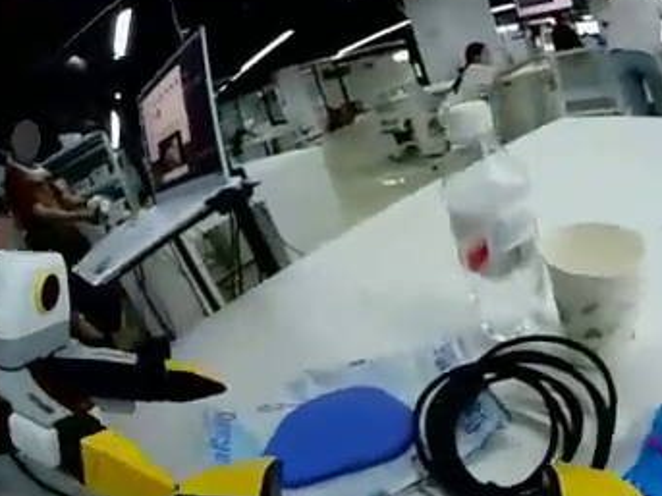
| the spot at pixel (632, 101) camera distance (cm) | 196.6 |
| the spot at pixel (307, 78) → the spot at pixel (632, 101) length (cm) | 426.6 |
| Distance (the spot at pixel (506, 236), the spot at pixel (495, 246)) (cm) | 1.0 |
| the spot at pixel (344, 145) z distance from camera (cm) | 520.8 |
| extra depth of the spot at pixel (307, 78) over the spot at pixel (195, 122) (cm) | 473.8 |
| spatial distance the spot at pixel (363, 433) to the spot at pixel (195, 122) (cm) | 52.9 |
